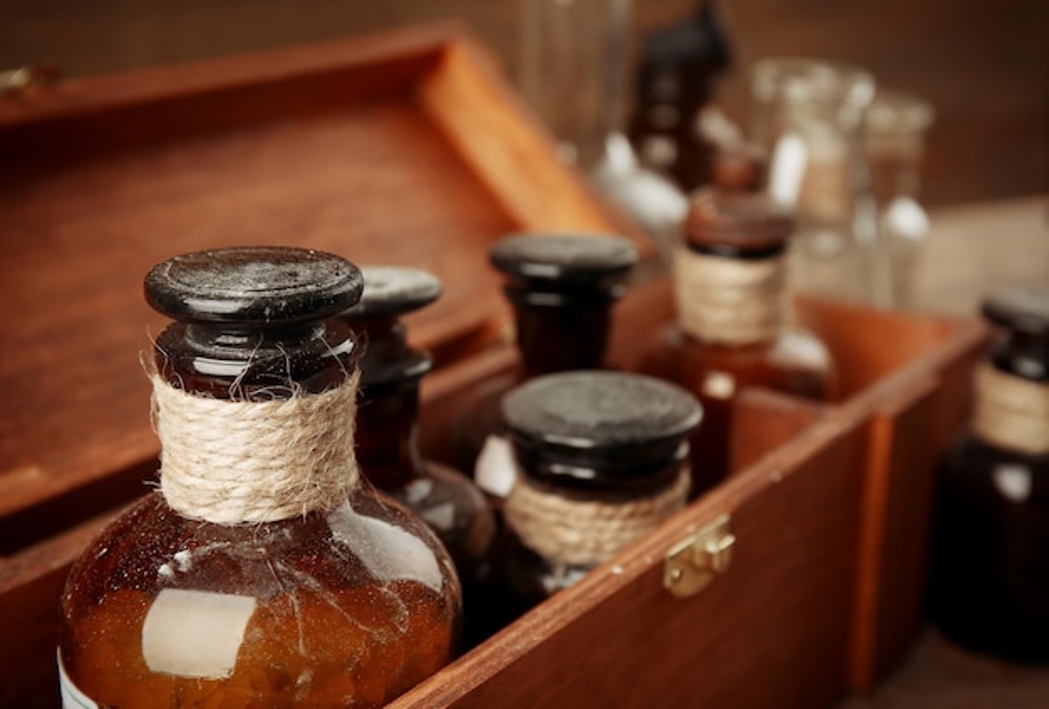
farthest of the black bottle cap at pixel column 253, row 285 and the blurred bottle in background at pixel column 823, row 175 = blurred bottle in background
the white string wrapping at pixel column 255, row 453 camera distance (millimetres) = 360
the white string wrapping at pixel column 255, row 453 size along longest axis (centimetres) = 3.5
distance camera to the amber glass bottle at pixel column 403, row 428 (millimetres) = 446
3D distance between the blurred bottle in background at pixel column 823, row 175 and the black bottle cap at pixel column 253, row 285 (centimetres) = 40.6
